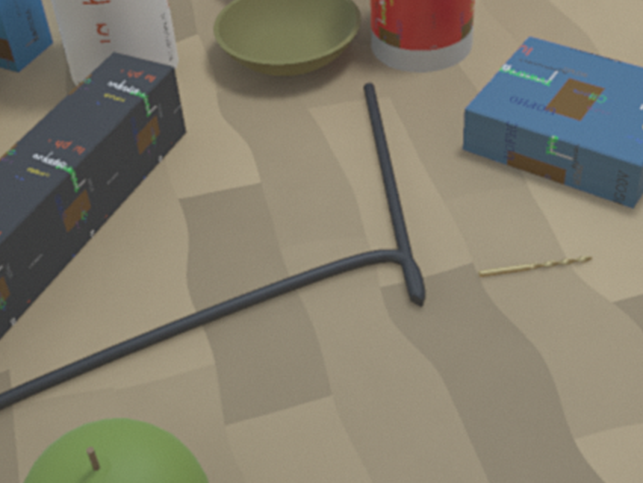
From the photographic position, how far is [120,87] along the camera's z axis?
1.684 feet

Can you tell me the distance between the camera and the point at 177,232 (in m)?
0.500

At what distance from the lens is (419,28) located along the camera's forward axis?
22.20 inches

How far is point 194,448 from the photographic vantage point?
409 millimetres

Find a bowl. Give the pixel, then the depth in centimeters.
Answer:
(288, 28), 62.0 centimeters

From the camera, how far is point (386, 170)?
1.689ft

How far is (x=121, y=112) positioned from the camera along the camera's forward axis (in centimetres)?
49.7

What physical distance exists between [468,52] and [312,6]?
10.1cm

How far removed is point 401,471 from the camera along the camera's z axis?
39.7cm

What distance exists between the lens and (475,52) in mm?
597

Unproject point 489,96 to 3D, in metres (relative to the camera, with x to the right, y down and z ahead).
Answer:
(0.086, -0.075, 0.518)

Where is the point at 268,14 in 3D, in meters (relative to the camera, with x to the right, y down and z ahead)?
(-0.033, -0.142, 0.621)
